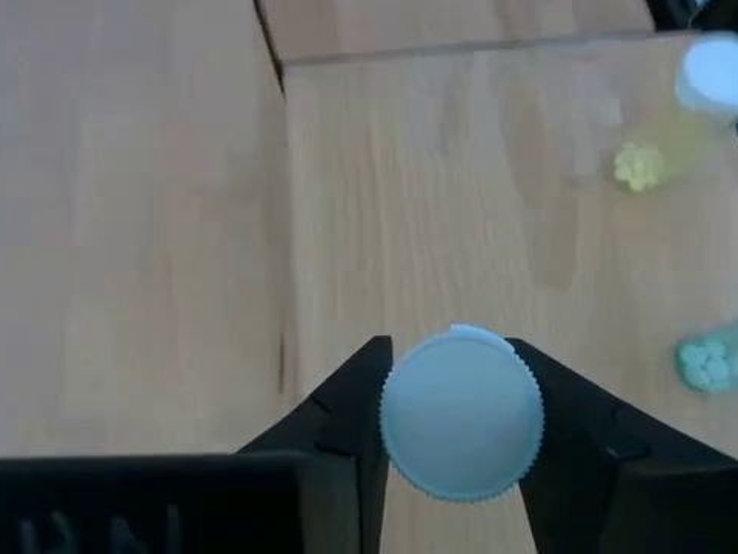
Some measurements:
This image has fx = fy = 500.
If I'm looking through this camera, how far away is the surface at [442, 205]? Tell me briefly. About 202 mm.
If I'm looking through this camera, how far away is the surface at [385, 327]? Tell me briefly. About 187 mm.
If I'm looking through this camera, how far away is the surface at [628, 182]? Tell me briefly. About 198 mm.
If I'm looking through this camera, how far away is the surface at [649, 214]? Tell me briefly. About 197 mm.
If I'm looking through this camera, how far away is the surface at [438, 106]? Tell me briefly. About 217 mm.
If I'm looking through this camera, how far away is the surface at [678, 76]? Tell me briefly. About 148 mm.
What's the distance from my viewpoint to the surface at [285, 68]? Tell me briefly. Maybe 225 mm.
